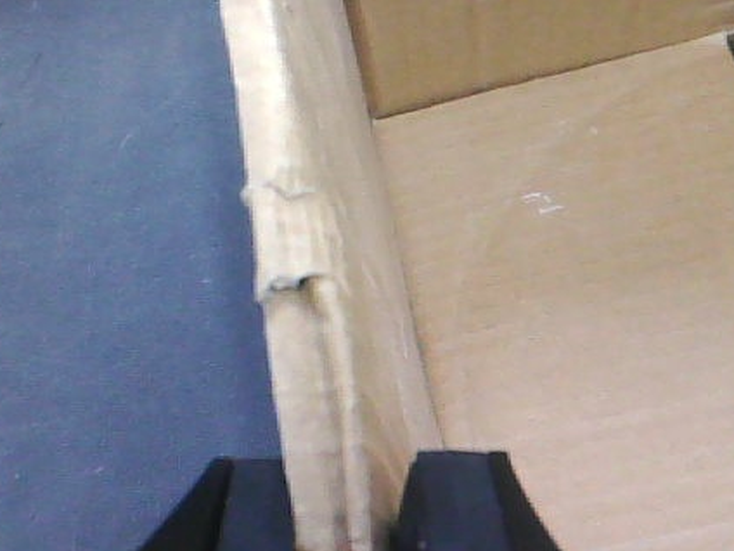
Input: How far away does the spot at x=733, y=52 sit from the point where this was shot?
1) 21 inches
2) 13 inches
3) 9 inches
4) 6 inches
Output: 2
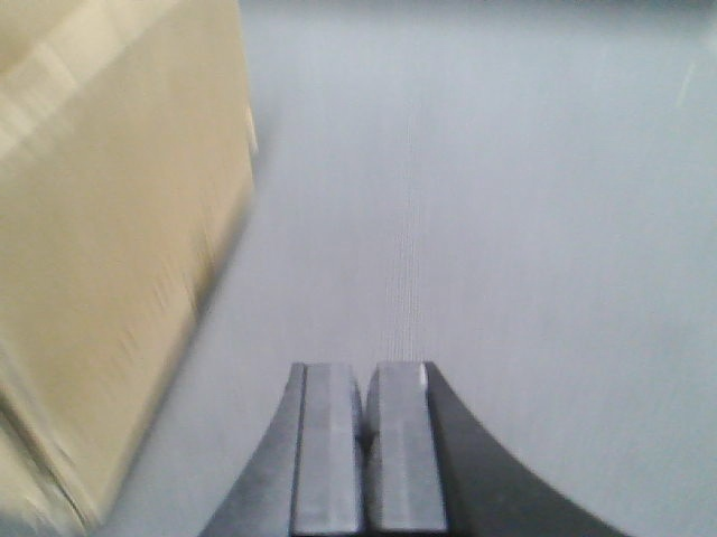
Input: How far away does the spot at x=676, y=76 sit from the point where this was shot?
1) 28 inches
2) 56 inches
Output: 1
